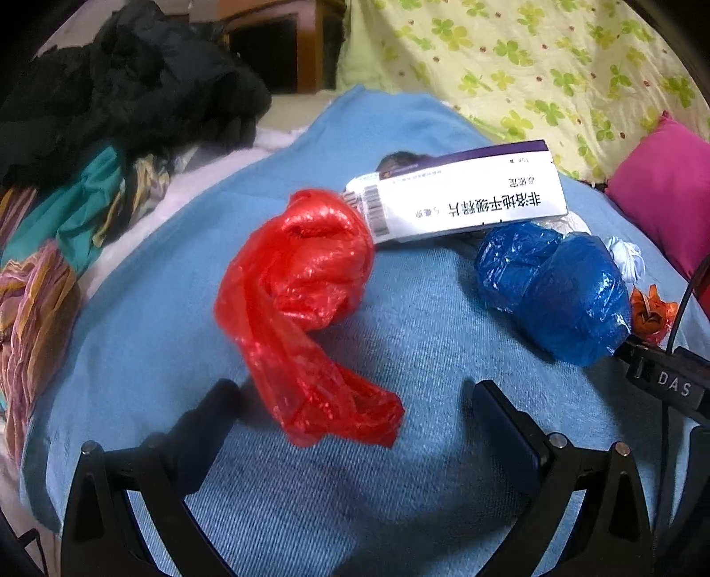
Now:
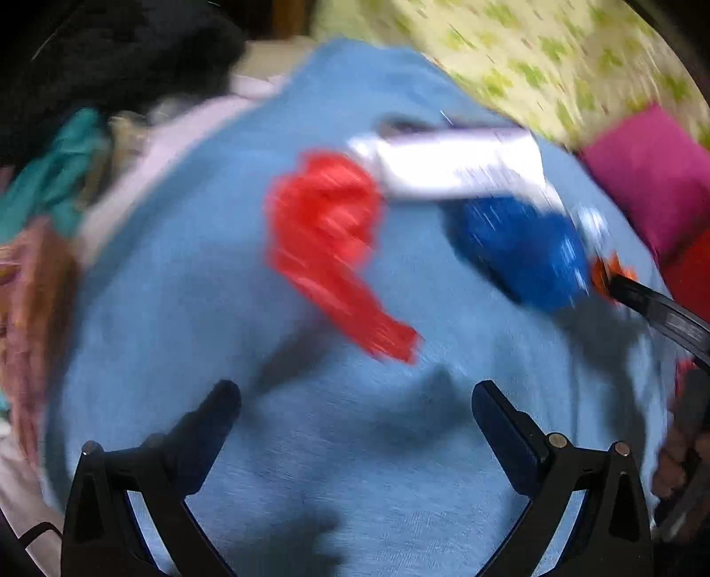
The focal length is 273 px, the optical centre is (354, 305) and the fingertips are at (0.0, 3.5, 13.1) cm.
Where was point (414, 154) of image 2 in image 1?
[413, 187]
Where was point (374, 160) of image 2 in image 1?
[366, 197]
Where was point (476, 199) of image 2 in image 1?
[491, 237]
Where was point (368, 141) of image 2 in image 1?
[366, 179]
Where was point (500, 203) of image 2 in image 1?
[518, 239]
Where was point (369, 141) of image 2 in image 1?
[367, 179]
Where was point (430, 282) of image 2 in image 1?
[437, 339]
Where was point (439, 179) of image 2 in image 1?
[443, 216]
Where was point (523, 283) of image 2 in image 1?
[551, 334]
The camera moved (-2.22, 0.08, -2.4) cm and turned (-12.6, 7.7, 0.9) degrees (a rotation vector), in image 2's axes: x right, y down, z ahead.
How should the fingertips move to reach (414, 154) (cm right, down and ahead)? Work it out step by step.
In image 1: (413, 187)
Lens distortion: too large to triangulate
Estimated depth ≈ 14.0 cm
Right of the camera ≈ 3.5 cm
Down from the camera ≈ -8.8 cm
Offset = (right, down, depth) - fingertips = (3.5, -8.8, 14.0) - (0.0, 3.5, 13.1) = (3.5, -12.3, 0.9) cm
Between the fingers? no
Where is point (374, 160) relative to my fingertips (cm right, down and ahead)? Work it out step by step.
In image 1: (366, 197)
Lens distortion: large, but it mostly cancels out here
Without the rotation = (366, 197) rotated by (12.6, -7.7, -0.9) degrees = (326, 119)
Parallax in x = 326 - 374 = -48 px
Pixels from centre = 326 - 354 = -28 px
Depth = (focal length * move right - pixels from centre * move ahead) / parallax = (273 * (-2.22) - (-28) * (-2.4)) / (-48) = (-606.06 - 67.2) / (-48) = -673.26 / (-48) = 14.0 cm
Right of the camera ≈ 1.1 cm
Down from the camera ≈ -8.2 cm
Offset = (right, down, depth) - fingertips = (1.1, -8.2, 14.0) - (0.0, 3.5, 13.1) = (1.1, -11.7, 0.9) cm
Between the fingers? no
